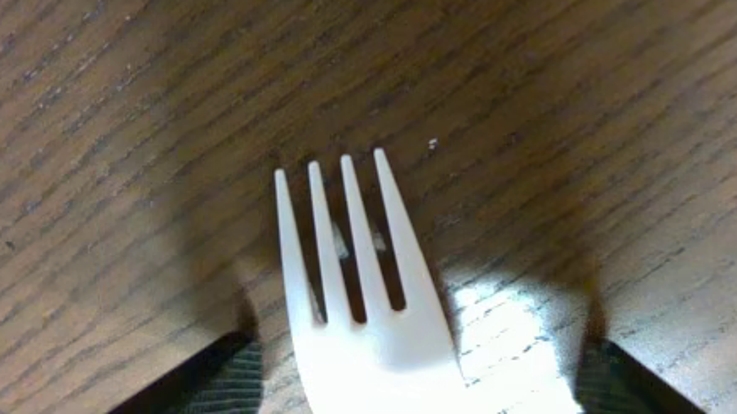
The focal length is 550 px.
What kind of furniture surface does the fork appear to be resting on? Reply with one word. Table
is the camera less than 4 centimeters away from the spot at (261, 323)
Reply YES or NO. NO.
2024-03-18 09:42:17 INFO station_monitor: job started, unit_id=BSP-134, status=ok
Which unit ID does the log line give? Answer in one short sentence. The unit ID in the log line is BSP-134.
I want to know how far the single white plastic fork at (364, 318) is from the camera. (in cm) Use a full sentence. From where the picture was taken, the single white plastic fork at (364, 318) is about 8.9 centimeters away.
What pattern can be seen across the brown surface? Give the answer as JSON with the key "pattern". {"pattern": "wood grain"}
Using depth, how far is the single white plastic fork at (364, 318) from the spot at (218, 203) in cm? Use a full sentence. The 3D distance between the single white plastic fork at (364, 318) and the spot at (218, 203) comes to 2.9 centimeters.
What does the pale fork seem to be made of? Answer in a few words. Most likely white plastic
